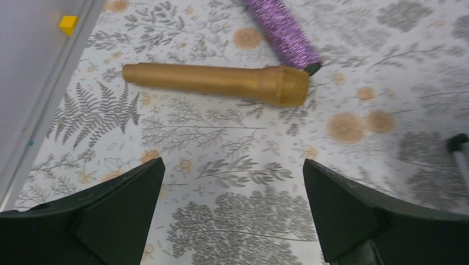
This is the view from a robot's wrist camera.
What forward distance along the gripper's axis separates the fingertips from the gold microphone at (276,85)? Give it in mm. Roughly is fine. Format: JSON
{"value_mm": 125}
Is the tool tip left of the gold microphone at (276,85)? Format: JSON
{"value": true}
